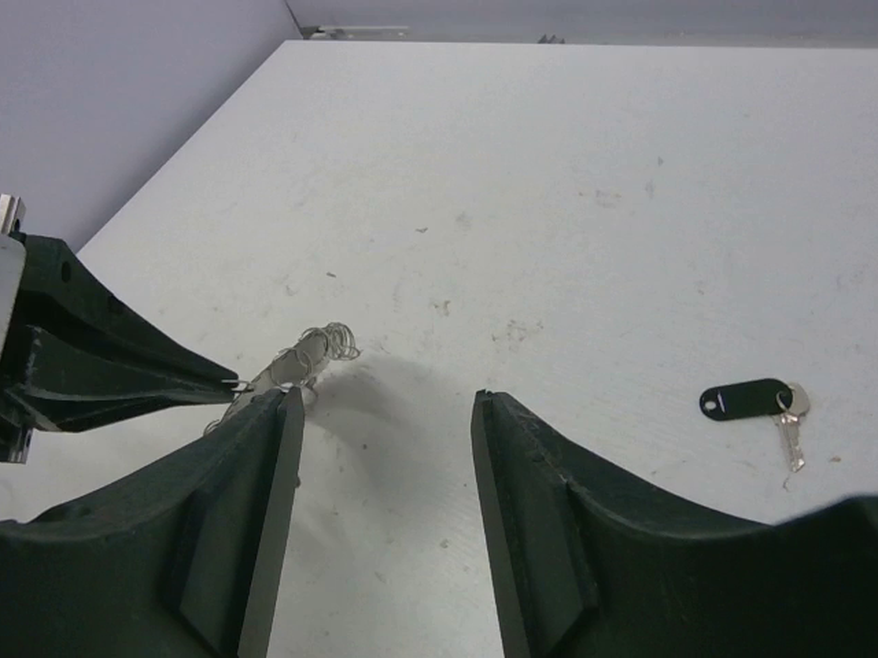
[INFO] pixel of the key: [753, 402]
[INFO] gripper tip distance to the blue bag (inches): not in this picture
